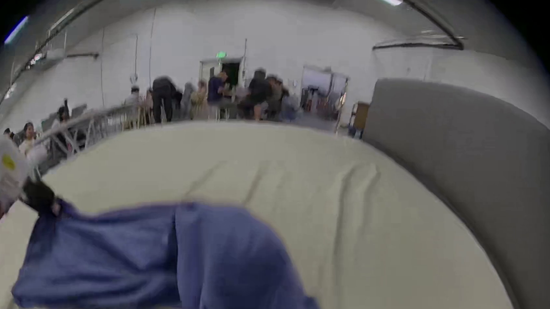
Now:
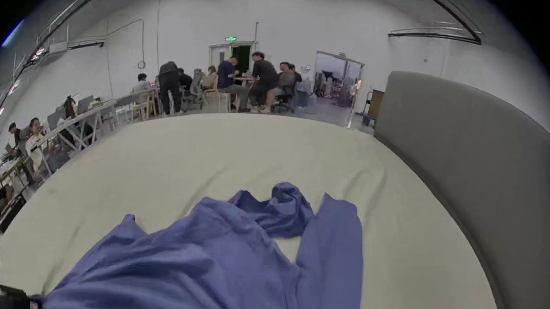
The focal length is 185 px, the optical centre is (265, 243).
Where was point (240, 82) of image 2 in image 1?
[229, 97]
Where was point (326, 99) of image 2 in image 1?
[312, 114]
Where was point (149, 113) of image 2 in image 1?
[140, 124]
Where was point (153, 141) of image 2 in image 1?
[148, 144]
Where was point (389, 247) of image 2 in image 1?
[393, 227]
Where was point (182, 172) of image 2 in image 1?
[180, 165]
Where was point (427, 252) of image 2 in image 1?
[427, 233]
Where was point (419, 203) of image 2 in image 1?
[412, 194]
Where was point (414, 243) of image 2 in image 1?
[415, 225]
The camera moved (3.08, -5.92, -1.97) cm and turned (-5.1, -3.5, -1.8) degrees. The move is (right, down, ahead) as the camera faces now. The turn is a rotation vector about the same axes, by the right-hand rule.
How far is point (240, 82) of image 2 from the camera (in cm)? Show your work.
In image 1: (229, 97)
Lens distortion: too large to triangulate
Depth by eye ≈ 282.2 cm
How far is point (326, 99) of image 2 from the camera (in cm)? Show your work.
In image 1: (312, 114)
Lens distortion: too large to triangulate
Depth by eye ≈ 514.9 cm
